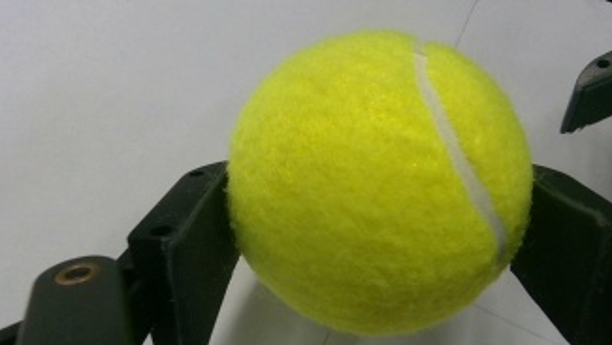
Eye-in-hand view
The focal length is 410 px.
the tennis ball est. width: 6 cm
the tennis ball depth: 7 cm
